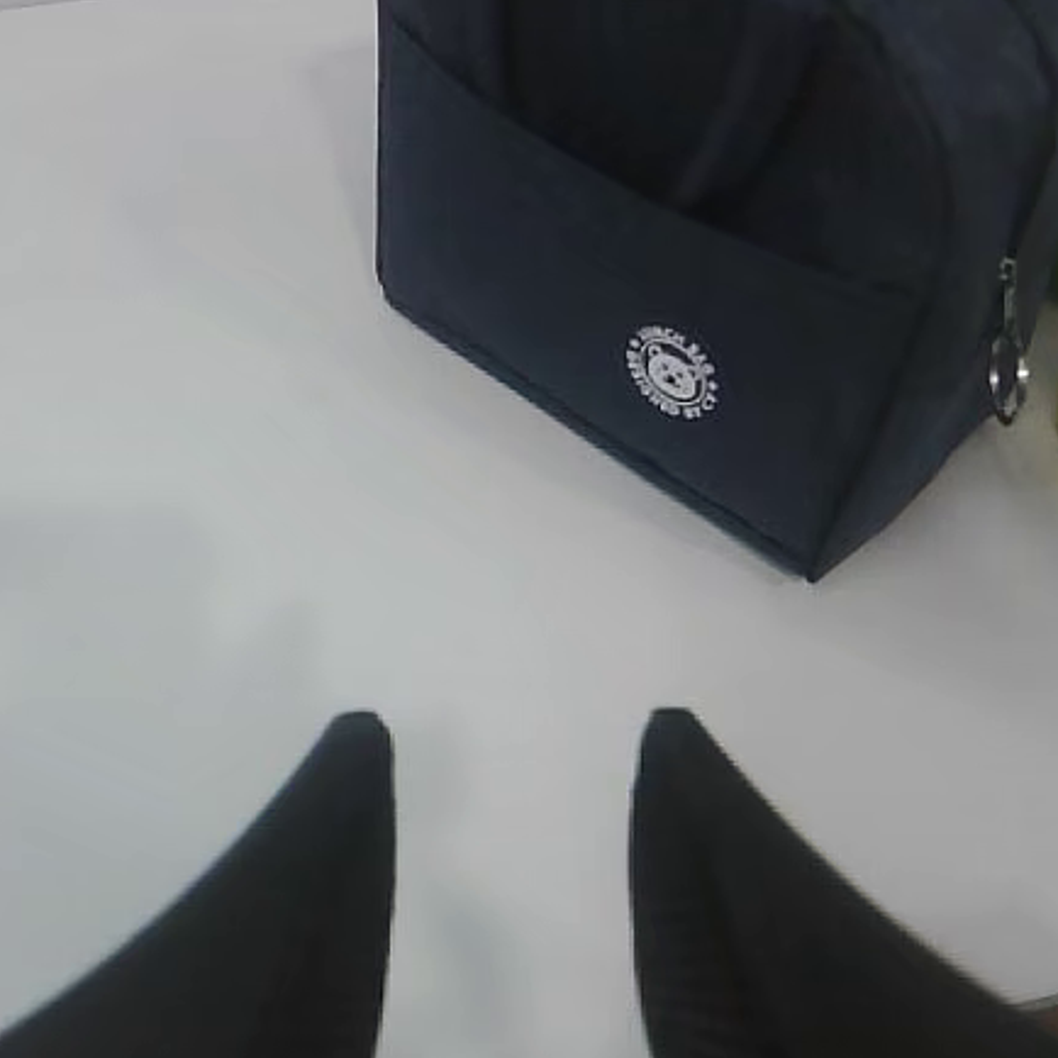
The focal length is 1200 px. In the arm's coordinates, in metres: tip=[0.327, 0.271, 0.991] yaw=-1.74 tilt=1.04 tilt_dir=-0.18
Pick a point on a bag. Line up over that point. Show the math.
Bag: pixel (732, 205)
Where the gripper would land: below the image
Gap right in the image: about 0.063 m
Gap up in the image: about 0.213 m
Image right, in the arm's axes = (cos(yaw), sin(yaw)) = (cos(-1.74), sin(-1.74)) = (-0.168, -0.986)
Image up, in the arm's axes = (-sin(yaw), cos(yaw)) = (0.986, -0.168)
Move = gap right * image right + gap up * image up = 0.063 * (-0.168, -0.986) + 0.213 * (0.986, -0.168) = (0.199, -0.098) m
New position = tip + move = (0.327, 0.271) + (0.199, -0.098) = (0.526, 0.173) m
Distance to move = sqrt(0.199^2 + (-0.098)^2) = 0.222 m
Lined up to begin with (within 0.02 m)? 0.222 >= 0.02, so no
